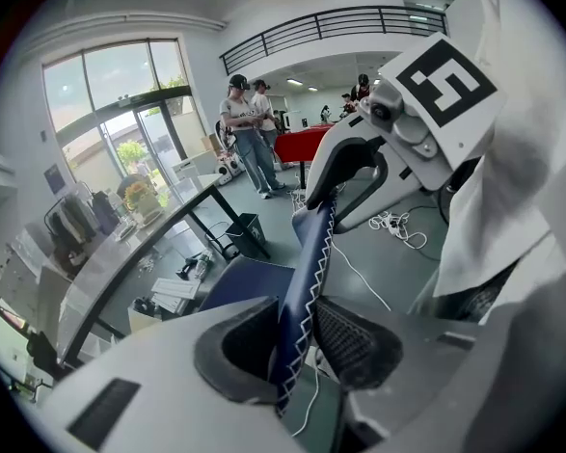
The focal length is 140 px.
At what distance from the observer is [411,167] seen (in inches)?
3.43

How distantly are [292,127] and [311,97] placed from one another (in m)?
6.273

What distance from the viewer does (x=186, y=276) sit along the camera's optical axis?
127.1cm

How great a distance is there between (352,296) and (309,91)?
7924 mm

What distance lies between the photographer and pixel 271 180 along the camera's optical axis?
6.698 ft

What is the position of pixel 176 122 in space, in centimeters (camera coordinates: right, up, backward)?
(-294.9, 278.6, -300.3)

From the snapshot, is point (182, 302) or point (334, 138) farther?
point (182, 302)

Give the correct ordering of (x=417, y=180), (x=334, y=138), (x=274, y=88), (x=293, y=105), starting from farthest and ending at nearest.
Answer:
(x=293, y=105), (x=274, y=88), (x=334, y=138), (x=417, y=180)

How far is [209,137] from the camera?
3.418 m

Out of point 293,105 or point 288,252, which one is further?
point 293,105

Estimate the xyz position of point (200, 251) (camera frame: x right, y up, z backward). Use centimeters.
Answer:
(-92.1, -27.4, -150.8)

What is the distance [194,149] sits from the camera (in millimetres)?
3642

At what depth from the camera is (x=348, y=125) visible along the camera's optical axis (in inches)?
4.58

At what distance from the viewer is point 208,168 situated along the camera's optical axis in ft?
9.536

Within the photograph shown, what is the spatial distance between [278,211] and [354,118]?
1.610 m

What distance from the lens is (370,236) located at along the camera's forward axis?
3.630 ft

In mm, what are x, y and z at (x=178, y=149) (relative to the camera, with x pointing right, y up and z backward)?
(-2867, 2053, -3259)

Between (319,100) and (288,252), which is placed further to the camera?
(319,100)

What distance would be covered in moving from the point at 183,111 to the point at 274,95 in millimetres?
4336

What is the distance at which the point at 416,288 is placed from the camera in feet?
2.284

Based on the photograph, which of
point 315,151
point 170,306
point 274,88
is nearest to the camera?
point 170,306

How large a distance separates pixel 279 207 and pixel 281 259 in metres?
0.787

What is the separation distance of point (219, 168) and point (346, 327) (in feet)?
11.216
